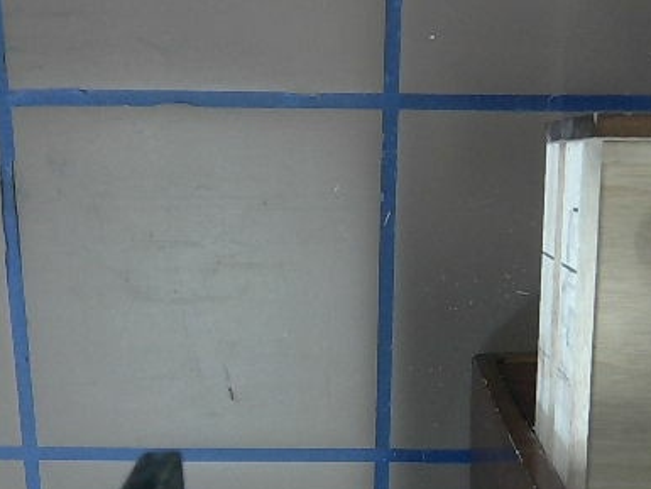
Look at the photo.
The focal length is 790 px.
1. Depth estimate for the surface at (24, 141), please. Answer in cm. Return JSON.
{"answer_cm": 49.8}
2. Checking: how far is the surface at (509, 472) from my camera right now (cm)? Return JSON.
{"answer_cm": 39.0}
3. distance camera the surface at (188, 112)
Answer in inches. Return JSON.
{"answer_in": 19.4}
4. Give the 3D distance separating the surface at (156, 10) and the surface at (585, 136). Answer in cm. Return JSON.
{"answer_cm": 28.2}
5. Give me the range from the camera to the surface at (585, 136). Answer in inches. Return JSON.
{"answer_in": 12.3}
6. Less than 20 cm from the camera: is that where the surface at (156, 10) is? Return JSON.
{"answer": false}
